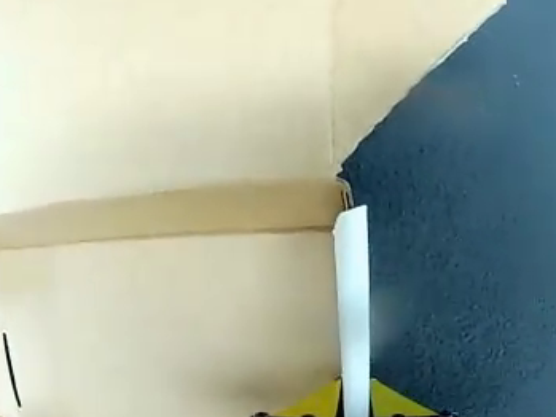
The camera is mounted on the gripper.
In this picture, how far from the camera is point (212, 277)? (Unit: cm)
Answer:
10.4 cm
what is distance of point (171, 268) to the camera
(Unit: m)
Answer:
0.108 m
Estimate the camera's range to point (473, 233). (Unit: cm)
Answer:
9.3 cm
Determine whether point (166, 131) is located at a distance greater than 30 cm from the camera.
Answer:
no
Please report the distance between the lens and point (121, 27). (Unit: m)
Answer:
0.133 m
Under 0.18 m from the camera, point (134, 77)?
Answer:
yes
